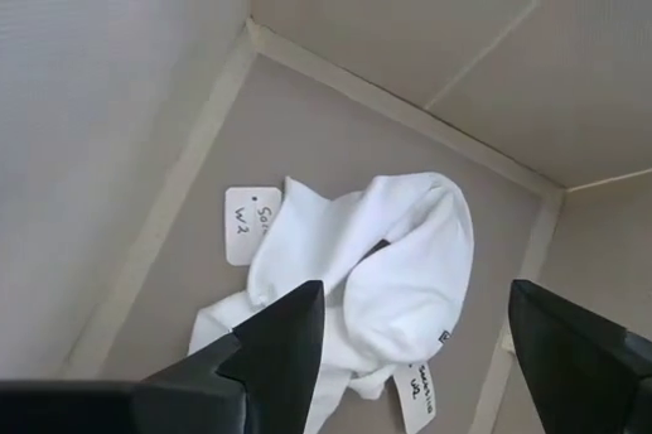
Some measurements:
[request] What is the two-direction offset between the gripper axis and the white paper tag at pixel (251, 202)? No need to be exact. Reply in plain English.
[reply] It's 0.09 m left and 0.02 m down.
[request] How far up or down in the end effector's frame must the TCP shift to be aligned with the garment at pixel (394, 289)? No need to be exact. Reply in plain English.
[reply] Go 0.08 m down.
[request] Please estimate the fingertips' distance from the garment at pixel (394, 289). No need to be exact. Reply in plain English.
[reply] Approximately 0.16 m.
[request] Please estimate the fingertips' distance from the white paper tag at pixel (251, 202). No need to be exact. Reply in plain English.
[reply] Approximately 0.19 m.
